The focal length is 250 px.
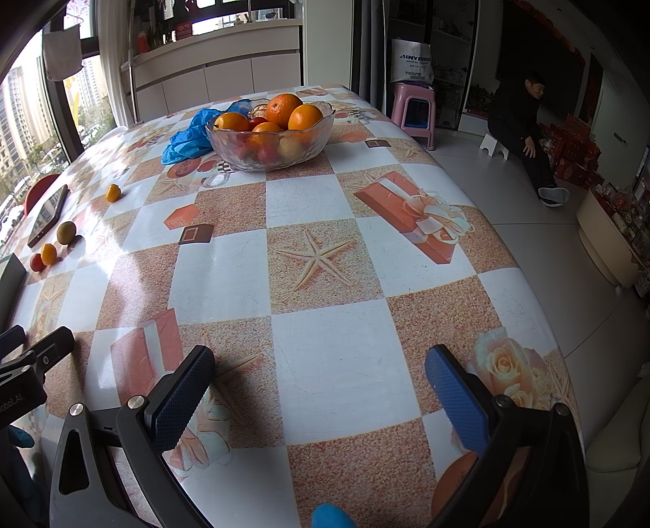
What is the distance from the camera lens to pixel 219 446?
3.38 inches

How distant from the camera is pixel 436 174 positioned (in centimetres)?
20.2

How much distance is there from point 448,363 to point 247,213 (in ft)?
0.53

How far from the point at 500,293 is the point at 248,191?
0.664ft

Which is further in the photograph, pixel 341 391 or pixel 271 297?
pixel 271 297

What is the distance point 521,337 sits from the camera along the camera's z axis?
0.351ft

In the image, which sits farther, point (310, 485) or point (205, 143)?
point (205, 143)

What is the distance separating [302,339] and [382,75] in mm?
1562

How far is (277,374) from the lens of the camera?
0.11 metres

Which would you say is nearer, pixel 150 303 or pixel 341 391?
pixel 341 391

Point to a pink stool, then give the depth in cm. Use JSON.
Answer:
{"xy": [412, 110], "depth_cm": 126.8}

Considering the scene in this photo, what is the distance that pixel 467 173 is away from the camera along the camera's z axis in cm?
132.4

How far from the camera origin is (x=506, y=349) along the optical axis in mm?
104

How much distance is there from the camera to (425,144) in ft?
4.85

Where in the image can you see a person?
(525, 134)

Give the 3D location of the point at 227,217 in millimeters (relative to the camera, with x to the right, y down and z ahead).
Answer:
(-69, -45, 174)

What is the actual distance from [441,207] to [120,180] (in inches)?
14.69

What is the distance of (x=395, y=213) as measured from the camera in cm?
17.2

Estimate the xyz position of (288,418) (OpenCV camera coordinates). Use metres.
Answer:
(-0.013, 0.061, 0.096)

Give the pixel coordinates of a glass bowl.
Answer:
(269, 150)
